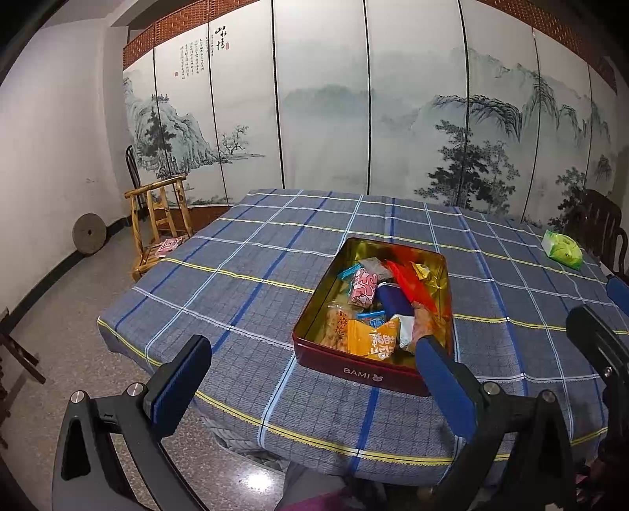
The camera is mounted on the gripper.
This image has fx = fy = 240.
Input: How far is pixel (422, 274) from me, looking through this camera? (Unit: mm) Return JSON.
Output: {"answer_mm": 355}
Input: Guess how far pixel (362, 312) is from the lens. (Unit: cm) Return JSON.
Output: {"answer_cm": 33.2}
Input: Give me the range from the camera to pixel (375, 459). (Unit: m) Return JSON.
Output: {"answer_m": 0.174}
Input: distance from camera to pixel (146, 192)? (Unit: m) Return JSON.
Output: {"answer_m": 1.121}
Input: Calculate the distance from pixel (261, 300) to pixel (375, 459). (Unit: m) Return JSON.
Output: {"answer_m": 0.277}
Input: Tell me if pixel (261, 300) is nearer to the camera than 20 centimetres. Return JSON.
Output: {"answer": false}
